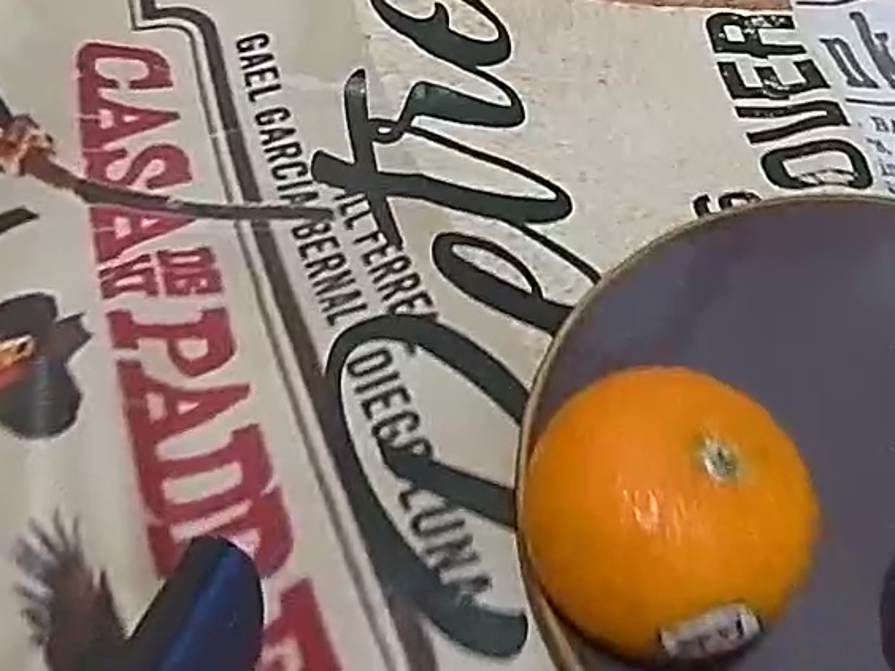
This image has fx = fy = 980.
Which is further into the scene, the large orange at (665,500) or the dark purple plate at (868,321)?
the dark purple plate

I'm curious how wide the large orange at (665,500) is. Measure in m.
about 0.061 meters

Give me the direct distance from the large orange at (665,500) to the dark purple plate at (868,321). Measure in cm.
about 11.7 centimeters

